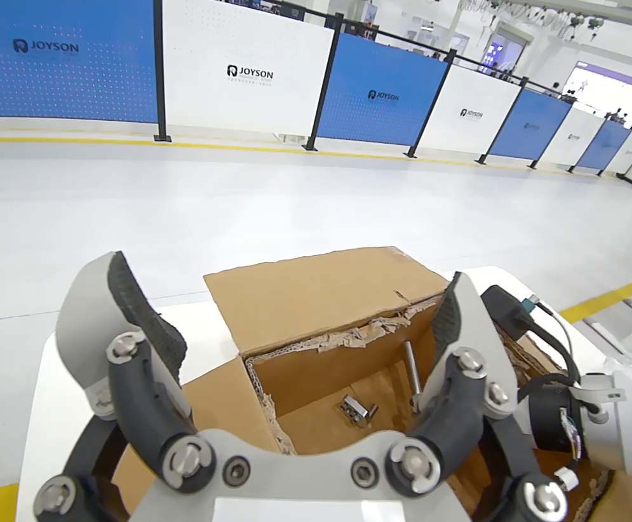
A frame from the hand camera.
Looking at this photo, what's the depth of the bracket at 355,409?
That's 0.38 metres.
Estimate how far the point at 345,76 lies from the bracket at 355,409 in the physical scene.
Somewhere around 3.25 metres.
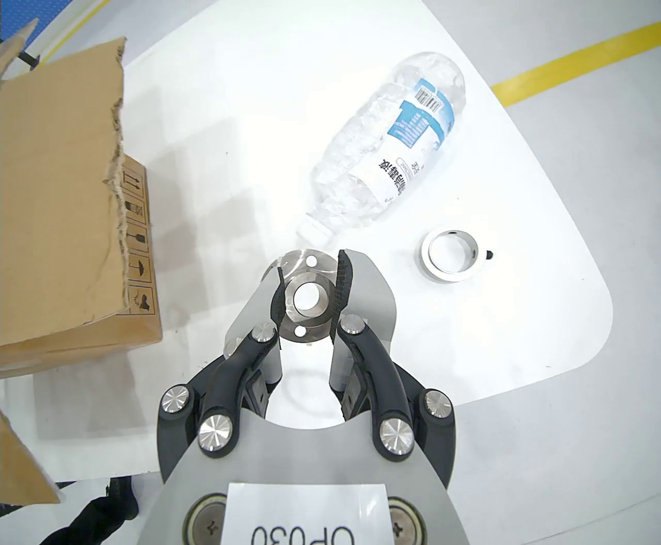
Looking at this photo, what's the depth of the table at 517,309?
That's 0.19 metres.
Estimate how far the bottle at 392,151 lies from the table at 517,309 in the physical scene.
Somewhere around 0.16 metres.
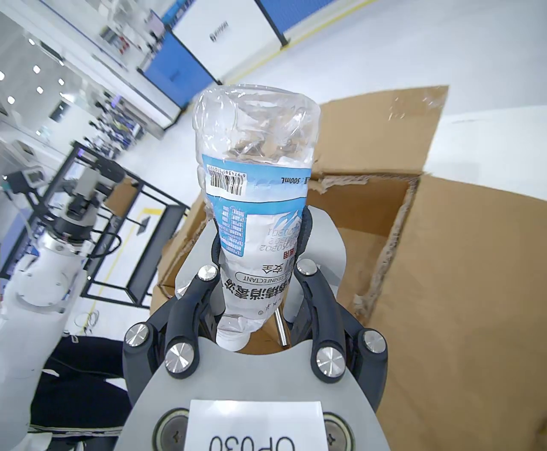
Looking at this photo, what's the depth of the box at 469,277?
That's 0.12 metres.
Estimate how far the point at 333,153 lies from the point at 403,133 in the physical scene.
Somewhere around 0.07 metres.
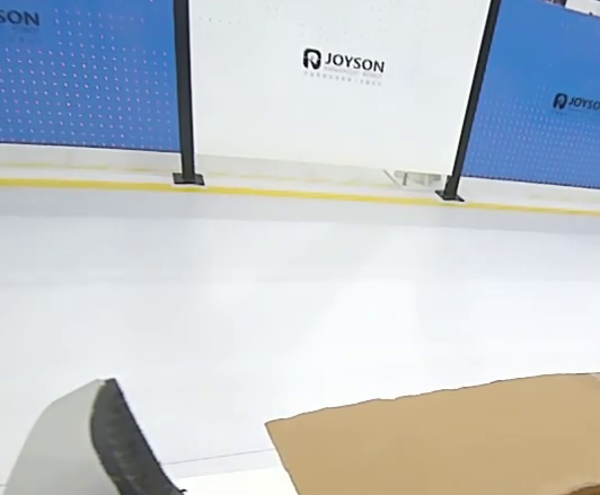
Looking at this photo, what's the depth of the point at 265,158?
That's 3.00 metres.
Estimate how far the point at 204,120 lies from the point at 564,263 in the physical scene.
Somewhere around 1.87 metres.
